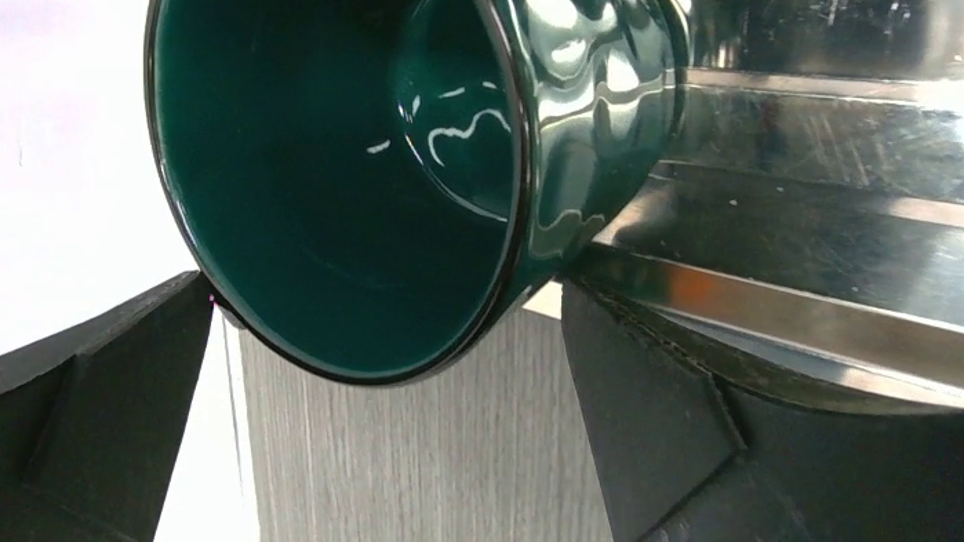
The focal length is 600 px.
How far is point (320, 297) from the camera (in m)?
0.13
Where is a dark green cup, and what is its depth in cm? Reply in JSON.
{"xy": [410, 86], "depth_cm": 16.0}
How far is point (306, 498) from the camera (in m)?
0.28
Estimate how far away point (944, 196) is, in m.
0.12
